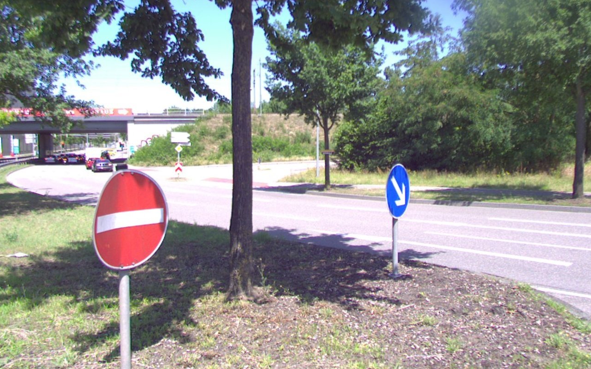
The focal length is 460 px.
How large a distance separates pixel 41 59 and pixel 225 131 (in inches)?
2008

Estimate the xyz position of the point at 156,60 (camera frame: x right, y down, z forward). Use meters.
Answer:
(-1.96, -1.68, 6.33)

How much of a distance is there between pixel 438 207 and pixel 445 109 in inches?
533

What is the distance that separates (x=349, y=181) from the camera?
26.4 m

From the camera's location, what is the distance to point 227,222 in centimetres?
1112

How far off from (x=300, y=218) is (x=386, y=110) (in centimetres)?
1911

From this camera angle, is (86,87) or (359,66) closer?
(86,87)

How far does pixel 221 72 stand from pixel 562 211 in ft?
35.9

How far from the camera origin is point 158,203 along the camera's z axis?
16.3 metres

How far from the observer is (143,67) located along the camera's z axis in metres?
6.38

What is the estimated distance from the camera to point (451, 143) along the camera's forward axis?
26.7 meters

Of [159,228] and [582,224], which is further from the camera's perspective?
[582,224]

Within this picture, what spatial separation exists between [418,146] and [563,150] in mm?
7428

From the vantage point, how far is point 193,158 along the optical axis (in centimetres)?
5643

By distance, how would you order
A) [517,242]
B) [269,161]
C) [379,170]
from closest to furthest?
[517,242] < [379,170] < [269,161]

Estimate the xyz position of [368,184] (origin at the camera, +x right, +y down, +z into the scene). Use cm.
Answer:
(393, -4, 2484)

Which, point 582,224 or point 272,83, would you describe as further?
point 272,83

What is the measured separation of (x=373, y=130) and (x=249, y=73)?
2893 cm

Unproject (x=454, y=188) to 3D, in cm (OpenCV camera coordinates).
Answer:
(687, 15, 2002)

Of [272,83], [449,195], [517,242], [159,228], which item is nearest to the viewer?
[517,242]

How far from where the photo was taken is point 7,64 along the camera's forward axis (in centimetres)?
1017

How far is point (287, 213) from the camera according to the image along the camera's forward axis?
1308 cm

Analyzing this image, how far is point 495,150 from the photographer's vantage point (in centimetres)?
2679
